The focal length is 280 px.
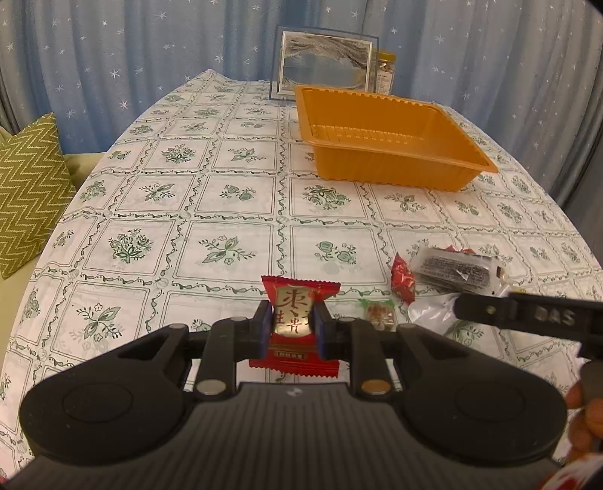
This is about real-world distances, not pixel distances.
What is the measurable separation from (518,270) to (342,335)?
29.7 cm

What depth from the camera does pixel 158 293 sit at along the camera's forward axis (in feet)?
0.684

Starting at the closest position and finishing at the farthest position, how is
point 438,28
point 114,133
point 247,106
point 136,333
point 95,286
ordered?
point 136,333 → point 95,286 → point 247,106 → point 438,28 → point 114,133

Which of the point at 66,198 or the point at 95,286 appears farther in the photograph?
the point at 66,198

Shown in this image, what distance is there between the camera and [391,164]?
0.311 metres

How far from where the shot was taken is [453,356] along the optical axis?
7.2 cm

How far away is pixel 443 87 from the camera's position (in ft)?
2.294

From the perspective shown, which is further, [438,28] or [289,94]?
[438,28]

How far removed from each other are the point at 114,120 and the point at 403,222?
928 mm

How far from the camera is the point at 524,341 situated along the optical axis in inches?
7.42

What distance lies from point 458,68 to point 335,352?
93.4 centimetres

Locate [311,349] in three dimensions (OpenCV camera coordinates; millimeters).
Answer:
(10, 59, 141)

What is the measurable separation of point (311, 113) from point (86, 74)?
33.20 inches

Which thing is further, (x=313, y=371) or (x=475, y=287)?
(x=475, y=287)

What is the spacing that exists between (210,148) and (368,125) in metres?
0.268

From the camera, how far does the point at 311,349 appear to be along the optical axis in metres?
0.141

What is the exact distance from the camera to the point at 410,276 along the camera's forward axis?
219 millimetres

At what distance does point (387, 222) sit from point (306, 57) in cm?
40.9

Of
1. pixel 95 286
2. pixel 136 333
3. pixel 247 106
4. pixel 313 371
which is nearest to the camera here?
pixel 313 371

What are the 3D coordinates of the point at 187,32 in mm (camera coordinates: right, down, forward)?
(-297, -576, 589)

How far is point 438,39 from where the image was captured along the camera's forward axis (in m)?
0.599

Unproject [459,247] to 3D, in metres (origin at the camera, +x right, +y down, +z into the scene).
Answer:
(0.185, 0.011, 0.276)

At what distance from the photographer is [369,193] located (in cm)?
33.2
